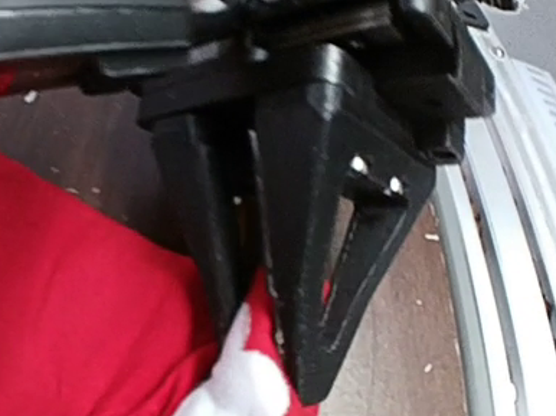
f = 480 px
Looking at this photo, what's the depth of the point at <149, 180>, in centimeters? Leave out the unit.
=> 18.0
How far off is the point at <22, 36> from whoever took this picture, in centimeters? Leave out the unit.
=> 6.0
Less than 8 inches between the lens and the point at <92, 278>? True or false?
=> True.
